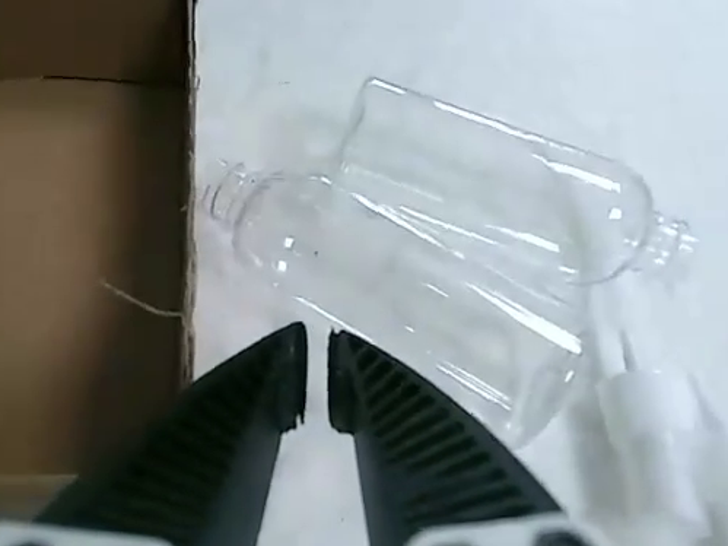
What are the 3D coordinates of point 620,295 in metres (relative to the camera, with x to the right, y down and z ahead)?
(0.083, 0.007, 0.221)

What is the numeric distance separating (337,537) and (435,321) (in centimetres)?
6.7

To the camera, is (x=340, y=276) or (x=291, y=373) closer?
(x=291, y=373)

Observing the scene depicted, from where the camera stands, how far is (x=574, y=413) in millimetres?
200

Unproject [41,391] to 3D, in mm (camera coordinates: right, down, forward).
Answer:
(-84, 31, 170)

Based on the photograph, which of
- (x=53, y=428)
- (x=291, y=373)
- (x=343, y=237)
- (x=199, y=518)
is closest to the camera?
(x=199, y=518)

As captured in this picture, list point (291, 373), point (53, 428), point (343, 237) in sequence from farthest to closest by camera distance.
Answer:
1. point (343, 237)
2. point (53, 428)
3. point (291, 373)

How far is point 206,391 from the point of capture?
4.30 inches

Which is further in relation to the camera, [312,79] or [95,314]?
[312,79]

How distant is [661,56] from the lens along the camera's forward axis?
277 mm

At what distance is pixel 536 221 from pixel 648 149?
0.061m

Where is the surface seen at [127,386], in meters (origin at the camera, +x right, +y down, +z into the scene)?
(-0.063, 0.030, 0.175)

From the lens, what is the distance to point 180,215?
0.653 ft

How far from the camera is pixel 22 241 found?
7.28 inches

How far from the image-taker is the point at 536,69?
10.22 inches

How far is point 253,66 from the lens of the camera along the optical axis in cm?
23.2

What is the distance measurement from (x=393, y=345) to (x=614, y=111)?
13.5 cm

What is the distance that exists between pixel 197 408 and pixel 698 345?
0.573ft

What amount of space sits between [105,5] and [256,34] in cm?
6.3

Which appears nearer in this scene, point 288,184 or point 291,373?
point 291,373

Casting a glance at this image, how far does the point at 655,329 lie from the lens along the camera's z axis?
8.61 inches

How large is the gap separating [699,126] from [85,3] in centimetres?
22.5

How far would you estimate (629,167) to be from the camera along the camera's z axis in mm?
247
